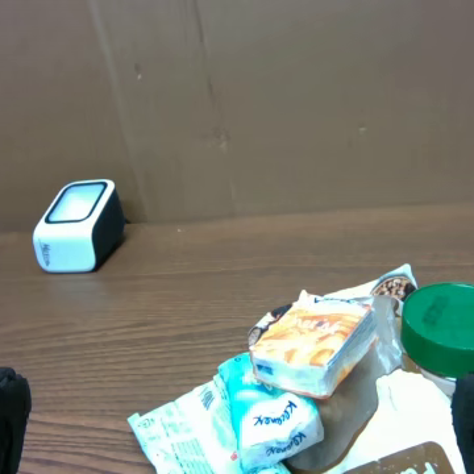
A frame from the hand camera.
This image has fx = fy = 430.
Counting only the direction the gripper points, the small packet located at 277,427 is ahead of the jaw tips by 9.6 cm.
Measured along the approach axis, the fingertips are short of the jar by 13.3 cm.
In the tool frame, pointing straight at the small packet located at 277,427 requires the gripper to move down.
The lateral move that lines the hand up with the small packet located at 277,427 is 1.5 cm right.
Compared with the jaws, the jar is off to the right.
